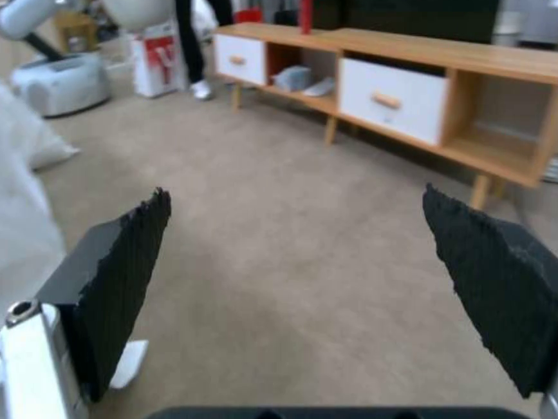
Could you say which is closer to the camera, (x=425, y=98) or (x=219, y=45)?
(x=425, y=98)

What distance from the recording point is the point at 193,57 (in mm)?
2008

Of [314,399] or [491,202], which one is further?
[491,202]

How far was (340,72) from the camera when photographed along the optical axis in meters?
1.333

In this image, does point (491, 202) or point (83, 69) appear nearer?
point (491, 202)

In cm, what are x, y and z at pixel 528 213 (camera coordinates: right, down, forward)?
(84.6, 0.8, 107.7)

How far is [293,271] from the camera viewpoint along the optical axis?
2.990 feet

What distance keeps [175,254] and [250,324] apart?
13.18 inches

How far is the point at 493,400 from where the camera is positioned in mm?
631

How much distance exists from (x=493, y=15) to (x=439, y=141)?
1.329 ft

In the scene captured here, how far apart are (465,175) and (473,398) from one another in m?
0.821

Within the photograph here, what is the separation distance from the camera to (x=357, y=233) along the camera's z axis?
102.7 centimetres

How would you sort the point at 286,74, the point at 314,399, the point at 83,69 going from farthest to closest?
the point at 83,69, the point at 286,74, the point at 314,399

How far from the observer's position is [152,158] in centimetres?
145.6

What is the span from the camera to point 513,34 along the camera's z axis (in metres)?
2.017

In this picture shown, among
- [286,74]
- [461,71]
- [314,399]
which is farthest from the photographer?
[286,74]

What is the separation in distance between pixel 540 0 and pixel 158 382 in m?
3.736

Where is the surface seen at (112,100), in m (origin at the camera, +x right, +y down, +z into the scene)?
(-1.140, -0.559, 2.107)

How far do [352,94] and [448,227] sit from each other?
1278mm

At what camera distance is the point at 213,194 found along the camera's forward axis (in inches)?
48.06

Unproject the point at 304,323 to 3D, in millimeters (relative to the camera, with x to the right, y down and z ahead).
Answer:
(61, 211, 783)

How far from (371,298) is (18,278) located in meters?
0.735

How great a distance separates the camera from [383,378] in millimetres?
676
